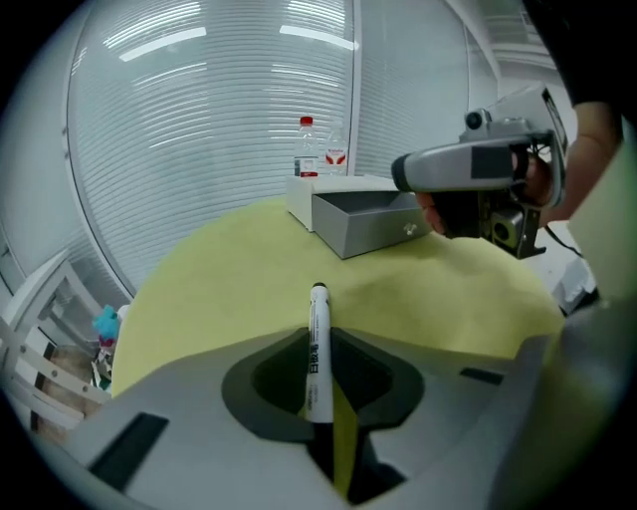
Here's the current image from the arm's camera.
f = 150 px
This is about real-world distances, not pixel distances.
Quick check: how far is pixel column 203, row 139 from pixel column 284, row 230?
Around 44.2 centimeters, point to point.
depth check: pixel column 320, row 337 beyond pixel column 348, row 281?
No
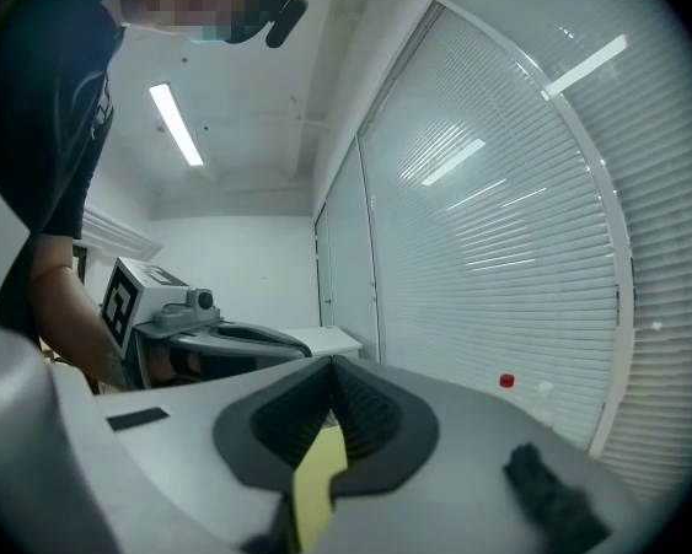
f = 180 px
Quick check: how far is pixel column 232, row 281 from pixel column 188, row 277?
Around 81.5 centimeters, point to point.
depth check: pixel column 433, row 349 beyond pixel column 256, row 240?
No
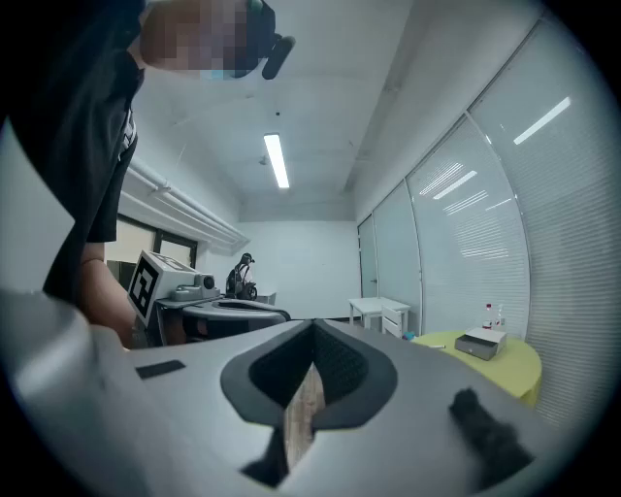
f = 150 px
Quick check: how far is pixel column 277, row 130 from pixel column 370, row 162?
Around 172.3 centimeters, point to point.
